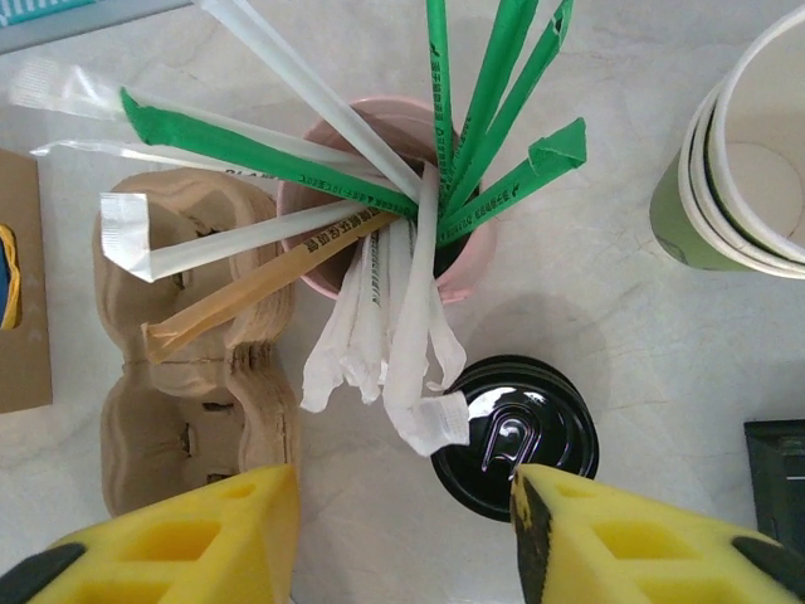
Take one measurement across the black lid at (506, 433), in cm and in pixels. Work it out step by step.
Physical span ≈ 9.2 cm
Edges: (435, 471), (580, 396)
Span in the image = sqrt((580 - 435)^2 + (471 - 396)^2) = 163 px
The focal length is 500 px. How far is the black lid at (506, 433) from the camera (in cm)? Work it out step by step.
Depth = focal length * physical span / span in the image = 500 * 9.2 / 163 = 28.2 cm
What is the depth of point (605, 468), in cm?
29.7
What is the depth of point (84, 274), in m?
0.393
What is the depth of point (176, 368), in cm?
27.3
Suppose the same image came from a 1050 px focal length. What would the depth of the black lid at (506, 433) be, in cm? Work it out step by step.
Depth = focal length * physical span / span in the image = 1050 * 9.2 / 163 = 59.3 cm
